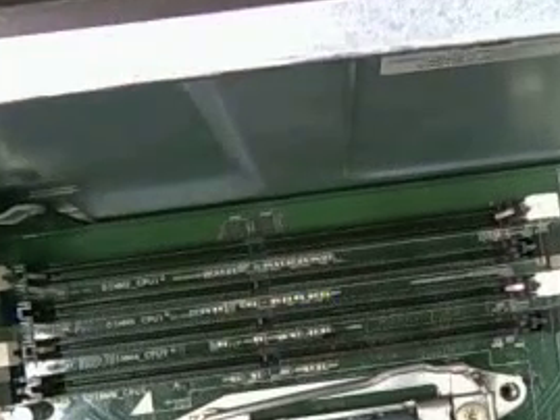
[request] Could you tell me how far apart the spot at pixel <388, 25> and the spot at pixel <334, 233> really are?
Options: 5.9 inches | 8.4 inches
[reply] 5.9 inches
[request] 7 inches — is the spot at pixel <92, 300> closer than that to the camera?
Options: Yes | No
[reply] No
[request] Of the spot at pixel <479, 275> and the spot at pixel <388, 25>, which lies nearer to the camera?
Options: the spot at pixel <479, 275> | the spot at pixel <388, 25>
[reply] the spot at pixel <388, 25>
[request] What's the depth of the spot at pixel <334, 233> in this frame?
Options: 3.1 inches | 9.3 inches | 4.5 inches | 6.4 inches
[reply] 9.3 inches
